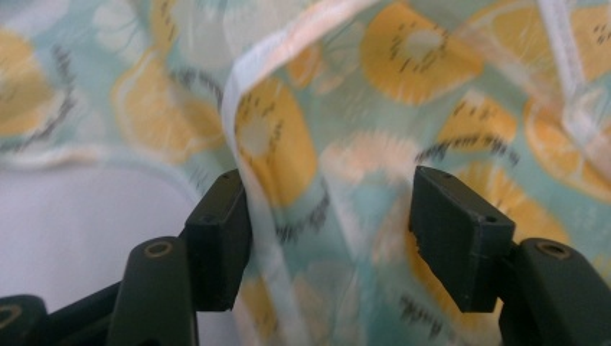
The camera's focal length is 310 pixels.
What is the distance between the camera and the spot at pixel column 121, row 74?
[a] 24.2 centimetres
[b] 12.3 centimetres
b
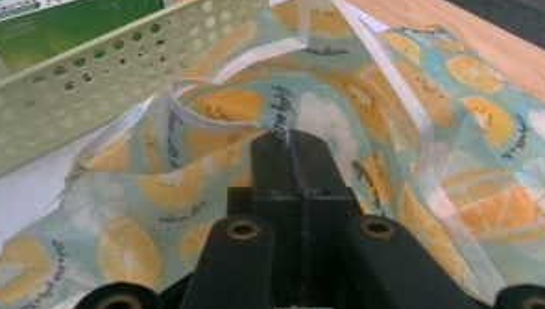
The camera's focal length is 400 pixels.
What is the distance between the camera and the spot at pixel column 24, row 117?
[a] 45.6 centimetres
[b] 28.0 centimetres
b
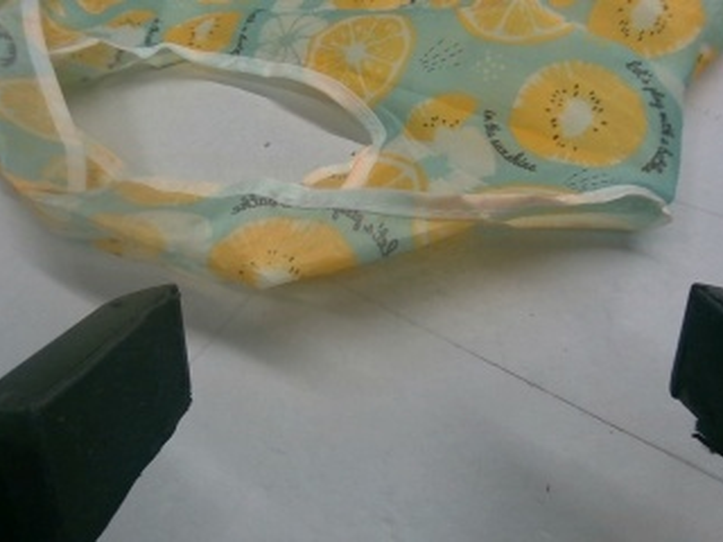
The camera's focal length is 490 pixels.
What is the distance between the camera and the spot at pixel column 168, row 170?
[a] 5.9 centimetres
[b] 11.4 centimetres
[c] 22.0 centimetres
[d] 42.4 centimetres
c
